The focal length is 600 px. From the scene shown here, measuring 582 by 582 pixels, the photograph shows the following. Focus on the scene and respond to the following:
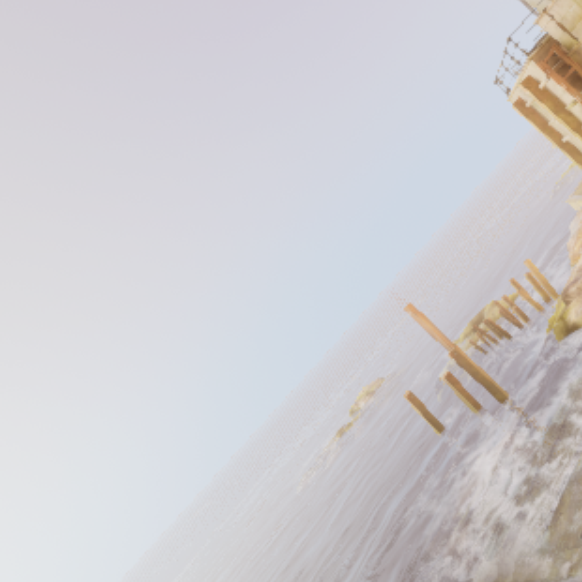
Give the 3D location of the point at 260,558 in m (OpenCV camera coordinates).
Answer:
(-1.70, 20.76, 51.41)

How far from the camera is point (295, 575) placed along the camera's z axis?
3622cm

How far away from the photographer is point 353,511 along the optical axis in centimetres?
3523

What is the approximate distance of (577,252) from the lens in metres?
24.2

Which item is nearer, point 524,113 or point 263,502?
point 524,113

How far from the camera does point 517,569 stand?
13.5m

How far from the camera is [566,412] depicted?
17144 millimetres

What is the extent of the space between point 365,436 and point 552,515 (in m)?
38.4

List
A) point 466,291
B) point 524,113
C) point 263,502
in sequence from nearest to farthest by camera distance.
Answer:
point 524,113, point 466,291, point 263,502

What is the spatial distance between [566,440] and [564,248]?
25.4 metres

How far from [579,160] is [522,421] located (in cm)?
1123

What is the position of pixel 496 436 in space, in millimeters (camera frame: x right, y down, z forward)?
(8271, 5688, 23392)

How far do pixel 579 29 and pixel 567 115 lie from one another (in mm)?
3506

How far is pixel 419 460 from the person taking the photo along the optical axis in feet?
101

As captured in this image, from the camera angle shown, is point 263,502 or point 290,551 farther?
point 263,502

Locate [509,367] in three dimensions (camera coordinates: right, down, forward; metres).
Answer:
(10.95, 3.72, 28.76)

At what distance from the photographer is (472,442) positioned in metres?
25.6

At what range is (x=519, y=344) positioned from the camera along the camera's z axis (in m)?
28.2

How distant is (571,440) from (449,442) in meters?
11.9

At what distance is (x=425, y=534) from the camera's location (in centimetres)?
2275

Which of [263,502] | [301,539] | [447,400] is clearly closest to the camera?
[447,400]

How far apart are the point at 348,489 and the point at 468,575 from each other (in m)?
25.0

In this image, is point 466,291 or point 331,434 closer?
point 466,291
